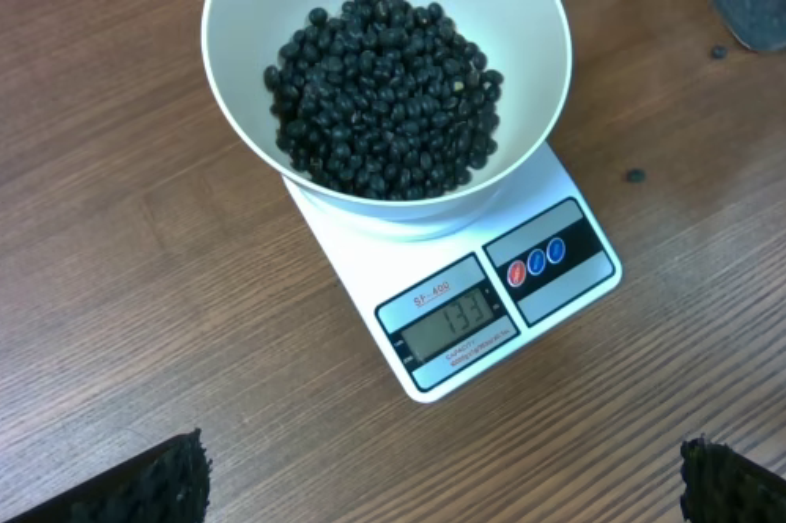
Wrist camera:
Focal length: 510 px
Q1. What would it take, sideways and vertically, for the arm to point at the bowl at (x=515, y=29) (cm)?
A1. 3.2 to the right / 7.5 up

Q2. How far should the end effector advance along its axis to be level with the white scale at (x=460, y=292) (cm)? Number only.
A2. 19.2

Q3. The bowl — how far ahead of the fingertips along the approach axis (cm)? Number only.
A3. 24.0

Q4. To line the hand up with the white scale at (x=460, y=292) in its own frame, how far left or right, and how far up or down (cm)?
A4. 0.3 to the right / 6.2 down

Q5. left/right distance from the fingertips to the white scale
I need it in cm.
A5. 0.3 to the right

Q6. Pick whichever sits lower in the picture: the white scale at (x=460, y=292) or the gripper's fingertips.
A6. the gripper's fingertips

